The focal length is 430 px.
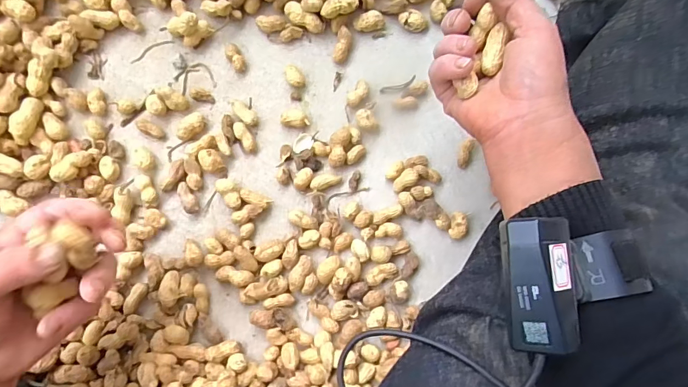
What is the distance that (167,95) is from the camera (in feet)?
1.215

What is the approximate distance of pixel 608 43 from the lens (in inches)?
14.43

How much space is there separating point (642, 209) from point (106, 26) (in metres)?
0.453

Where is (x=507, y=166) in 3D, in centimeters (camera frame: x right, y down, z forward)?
(10.4, -1.7, 27.3)

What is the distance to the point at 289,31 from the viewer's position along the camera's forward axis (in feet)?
1.295

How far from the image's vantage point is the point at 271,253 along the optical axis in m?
0.367

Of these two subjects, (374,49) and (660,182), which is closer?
(660,182)

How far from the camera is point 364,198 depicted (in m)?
0.393

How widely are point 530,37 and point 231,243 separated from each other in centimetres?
27.4

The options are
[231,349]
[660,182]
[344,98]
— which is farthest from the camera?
[344,98]

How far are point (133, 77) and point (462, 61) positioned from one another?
29.1 centimetres

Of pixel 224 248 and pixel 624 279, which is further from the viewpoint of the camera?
pixel 224 248

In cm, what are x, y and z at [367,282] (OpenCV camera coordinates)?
(2.1, 7.8, 37.5)

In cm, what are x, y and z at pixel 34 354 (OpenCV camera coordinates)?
(-19.1, 9.9, 26.5)

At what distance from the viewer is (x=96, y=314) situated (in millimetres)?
342

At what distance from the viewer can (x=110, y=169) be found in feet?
1.211

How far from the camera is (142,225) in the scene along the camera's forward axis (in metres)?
0.365

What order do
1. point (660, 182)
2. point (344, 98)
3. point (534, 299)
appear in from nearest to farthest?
point (534, 299) → point (660, 182) → point (344, 98)

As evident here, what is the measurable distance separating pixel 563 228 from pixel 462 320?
0.114 metres

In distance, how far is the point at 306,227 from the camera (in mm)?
373

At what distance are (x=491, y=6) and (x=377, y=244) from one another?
211mm

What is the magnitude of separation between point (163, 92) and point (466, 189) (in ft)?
0.930

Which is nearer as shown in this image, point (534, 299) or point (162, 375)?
point (534, 299)
